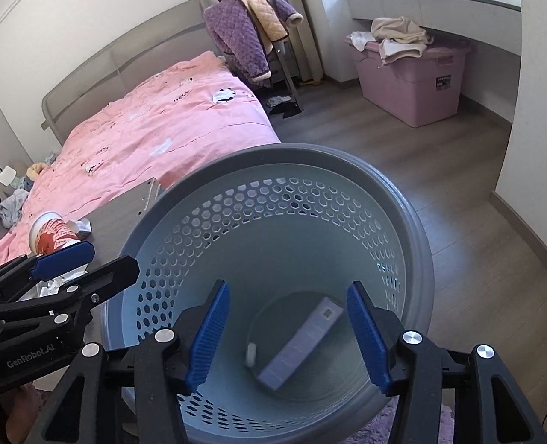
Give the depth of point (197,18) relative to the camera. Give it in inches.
63.8
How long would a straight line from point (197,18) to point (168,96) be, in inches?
45.4
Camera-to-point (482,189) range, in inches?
33.2
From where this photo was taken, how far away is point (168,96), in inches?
45.0
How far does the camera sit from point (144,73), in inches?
70.8
